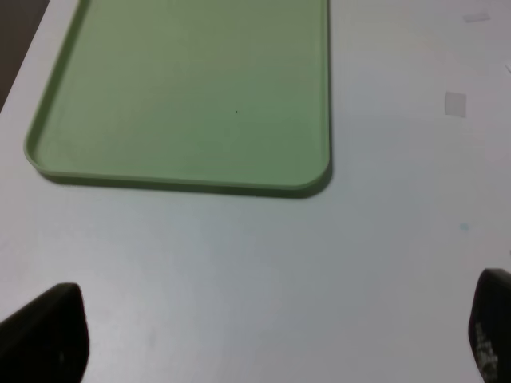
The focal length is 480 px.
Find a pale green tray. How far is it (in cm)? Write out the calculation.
Position in the image: (188, 95)
Endpoints: (43, 98), (328, 98)
Size in the image = 328 - 43 = 285 px
Actual size: about 25.5 cm
Depth = focal length * actual size / size in the image = 480 * 25.5 / 285 = 42.9 cm
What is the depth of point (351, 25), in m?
0.49
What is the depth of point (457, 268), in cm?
36.1
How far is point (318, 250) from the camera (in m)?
0.37
